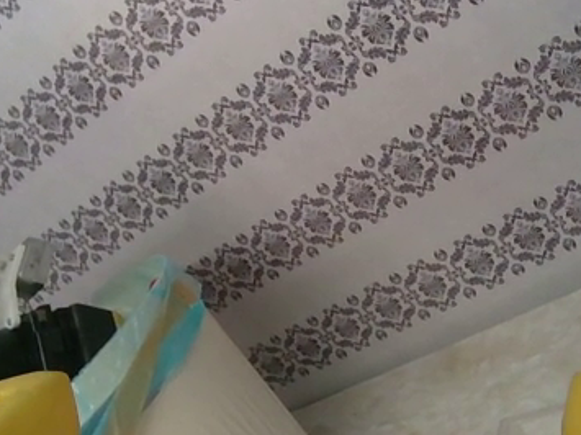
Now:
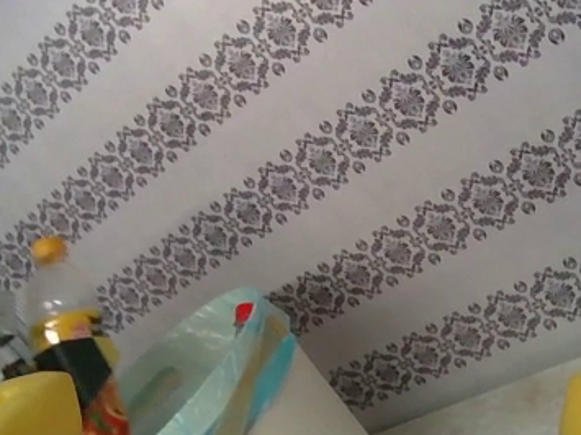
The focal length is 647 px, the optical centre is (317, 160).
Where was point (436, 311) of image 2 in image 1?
[357, 282]
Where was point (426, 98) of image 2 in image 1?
[345, 60]
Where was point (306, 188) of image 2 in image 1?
[223, 156]
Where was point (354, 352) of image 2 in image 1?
[274, 327]
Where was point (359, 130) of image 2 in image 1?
[277, 93]
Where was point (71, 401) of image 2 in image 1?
on the gripper
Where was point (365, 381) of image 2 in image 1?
[286, 357]
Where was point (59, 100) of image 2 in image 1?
out of view
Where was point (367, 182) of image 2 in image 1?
[286, 148]
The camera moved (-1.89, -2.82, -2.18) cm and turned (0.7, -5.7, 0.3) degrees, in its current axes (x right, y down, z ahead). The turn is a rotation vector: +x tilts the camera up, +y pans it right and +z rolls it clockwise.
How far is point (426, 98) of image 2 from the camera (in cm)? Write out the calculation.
Same point in image 1: (345, 60)
Lens distortion: small
With the camera's turn undone = (345, 60) rotated by (-0.7, 5.7, -0.3) degrees = (409, 67)
Shift in y = 67 - 98 = -31 px
Pixels from centre = 67 - 160 = -93 px
Depth = (focal length · move down - pixels from centre · move ahead) / shift = (647 · (-2.82) - (-93) · (-2.18)) / (-31) = (-1824.54 - 202.74) / (-31) = -2027.28 / (-31) = 65.4 cm
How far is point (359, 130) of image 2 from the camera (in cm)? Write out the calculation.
Same point in image 1: (277, 93)
Lens distortion: small
With the camera's turn undone = (277, 93) rotated by (-0.7, 5.7, -0.3) degrees = (341, 101)
Shift in y = 101 - 130 = -29 px
Pixels from centre = 101 - 160 = -59 px
Depth = (focal length · move down - pixels from centre · move ahead) / shift = (647 · (-2.82) - (-59) · (-2.18)) / (-29) = (-1824.54 - 128.62) / (-29) = -1953.16 / (-29) = 67.4 cm
